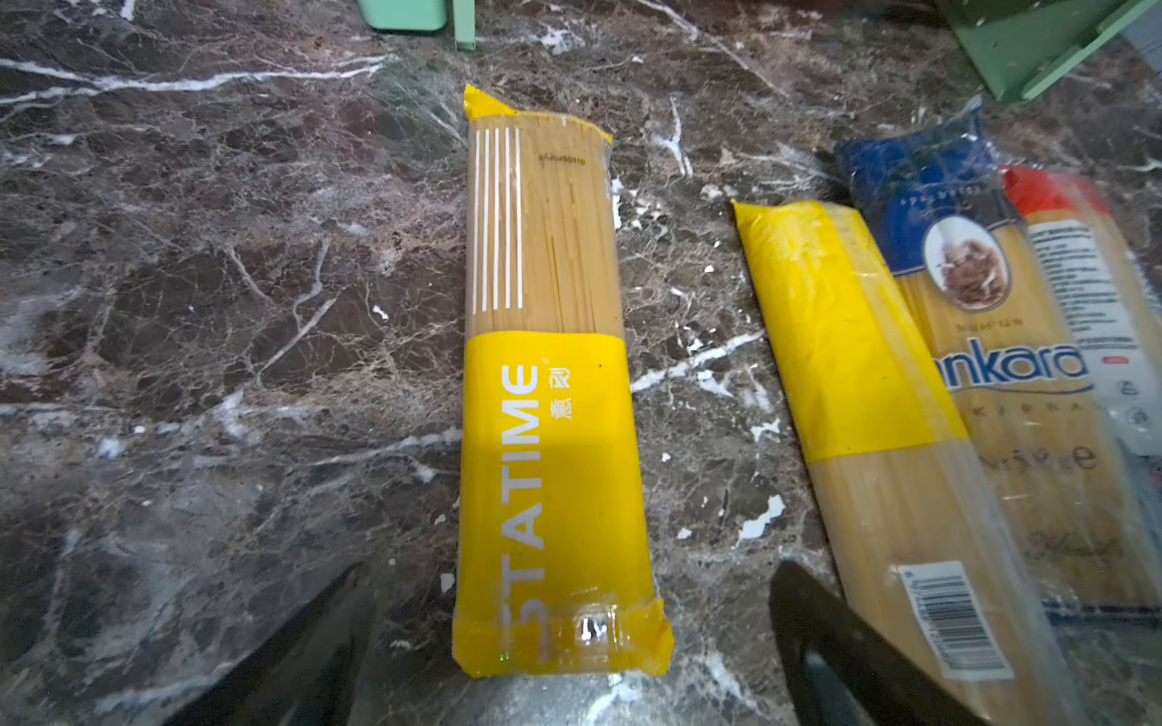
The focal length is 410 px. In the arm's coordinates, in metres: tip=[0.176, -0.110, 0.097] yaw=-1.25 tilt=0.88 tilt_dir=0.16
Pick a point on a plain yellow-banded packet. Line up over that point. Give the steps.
Plain yellow-banded packet: pixel (558, 606)
Going straight down, the gripper lands at: (534, 567)
Error right in the picture ~ 0.009 m
Error up in the picture ~ -0.012 m
Picture right, in the arm's axes = (cos(yaw), sin(yaw)) = (cos(-1.25), sin(-1.25)) = (0.315, -0.949)
Picture up, in the arm's axes = (-sin(yaw), cos(yaw)) = (0.949, 0.315)
Move = error right * picture right + error up * picture up = 0.009 * (0.315, -0.949) + (-0.012) * (0.949, 0.315) = (-0.009, -0.012) m
Goal = tip + move = (0.176, -0.110) + (-0.009, -0.012) = (0.167, -0.122) m
Distance to move = sqrt((-0.009)**2 + (-0.012)**2) = 0.015 m
Lined up already (within 0.02 m)? 0.015 < 0.02, so yes
